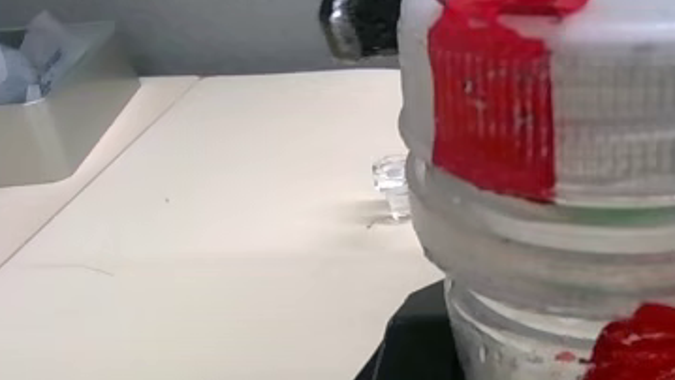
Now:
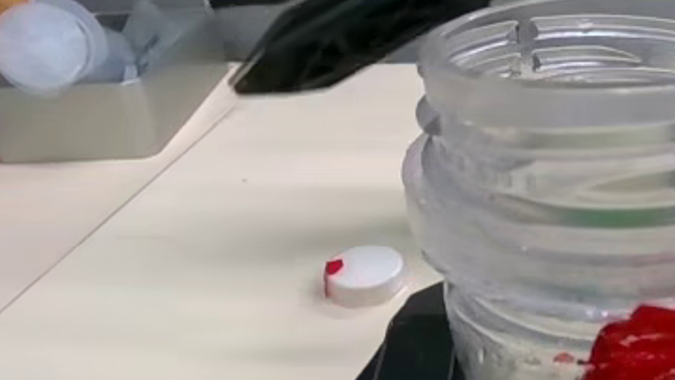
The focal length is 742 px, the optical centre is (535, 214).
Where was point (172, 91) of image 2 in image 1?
[80, 109]
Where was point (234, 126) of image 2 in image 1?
[151, 145]
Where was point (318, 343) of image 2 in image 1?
[260, 366]
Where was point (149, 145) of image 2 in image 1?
[60, 168]
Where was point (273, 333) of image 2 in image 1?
[211, 360]
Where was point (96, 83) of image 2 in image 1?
out of view
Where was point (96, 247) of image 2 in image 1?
[8, 280]
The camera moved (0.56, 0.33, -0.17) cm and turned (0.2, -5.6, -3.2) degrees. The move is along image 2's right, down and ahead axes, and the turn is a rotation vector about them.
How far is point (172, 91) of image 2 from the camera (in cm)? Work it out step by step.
Same point in image 1: (80, 109)
Lens distortion: too large to triangulate
Estimated depth ≈ 51.5 cm
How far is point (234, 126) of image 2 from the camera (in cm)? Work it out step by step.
Same point in image 1: (151, 145)
Lens distortion: small
With the camera's turn undone = (151, 145) rotated by (-0.2, 5.6, 3.2) degrees = (243, 132)
Disparity in x = 243 - 234 = 9 px, too small to triangulate
Estimated depth ≈ 53.0 cm
